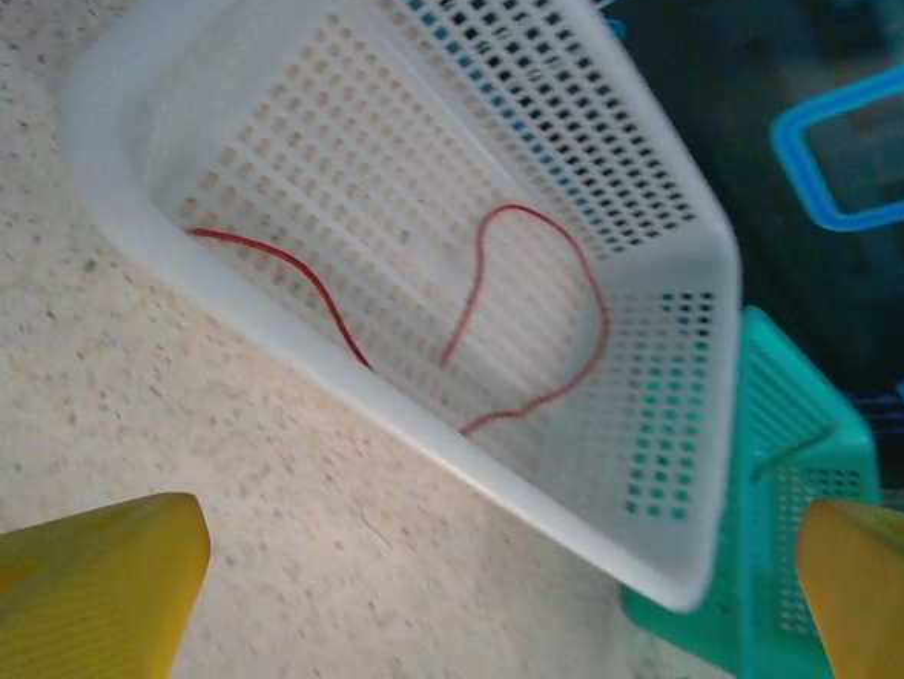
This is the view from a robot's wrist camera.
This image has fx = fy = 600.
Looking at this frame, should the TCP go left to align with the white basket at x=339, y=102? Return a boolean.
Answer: true
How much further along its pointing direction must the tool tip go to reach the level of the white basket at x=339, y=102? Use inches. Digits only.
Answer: 10.3
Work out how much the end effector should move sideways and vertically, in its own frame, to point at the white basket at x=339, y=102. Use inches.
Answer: 3.4 left, 1.1 up
